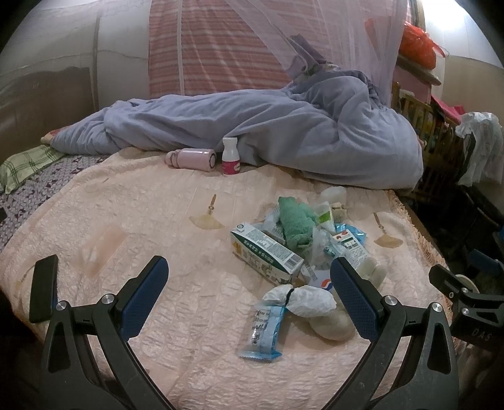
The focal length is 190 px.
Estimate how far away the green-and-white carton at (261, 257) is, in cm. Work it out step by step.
Real size ~ 5.6 cm
Edges: (253, 269), (274, 239)
Apparent size = sqrt((274 - 253)**2 + (269 - 239)**2) = 37 px
Distance from the camera = focal length * real size / apparent size = 190 * 5.6 / 37 = 28.8 cm
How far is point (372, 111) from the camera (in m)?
0.390
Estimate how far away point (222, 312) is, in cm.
22.9
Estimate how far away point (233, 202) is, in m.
0.427
